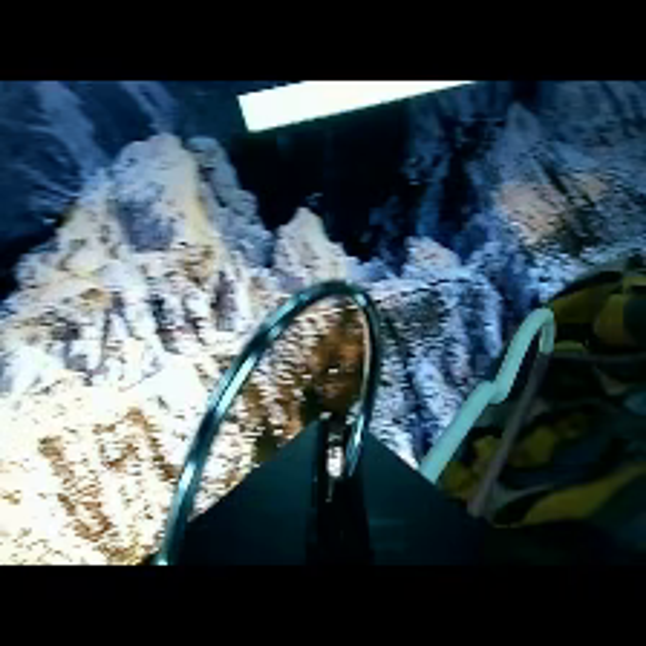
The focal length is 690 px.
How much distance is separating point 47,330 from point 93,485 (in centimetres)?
13.5

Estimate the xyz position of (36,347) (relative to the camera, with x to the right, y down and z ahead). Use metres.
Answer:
(-0.211, 0.010, 0.542)

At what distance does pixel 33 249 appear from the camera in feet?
1.905

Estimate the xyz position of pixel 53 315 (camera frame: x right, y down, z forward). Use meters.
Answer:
(-0.202, -0.015, 0.555)

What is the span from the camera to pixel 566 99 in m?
0.693

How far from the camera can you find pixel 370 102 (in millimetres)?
678

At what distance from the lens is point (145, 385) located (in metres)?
0.532

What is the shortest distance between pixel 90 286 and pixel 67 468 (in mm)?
153

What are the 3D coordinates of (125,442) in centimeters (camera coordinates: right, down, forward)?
(-13.3, 8.0, 51.1)

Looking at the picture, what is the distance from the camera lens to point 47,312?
0.556 m

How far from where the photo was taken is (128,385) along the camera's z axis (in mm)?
532

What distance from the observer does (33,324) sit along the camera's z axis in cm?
55.1

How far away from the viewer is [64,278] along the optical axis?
571 mm

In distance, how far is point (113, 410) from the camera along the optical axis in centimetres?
52.2

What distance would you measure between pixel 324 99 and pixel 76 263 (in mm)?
288
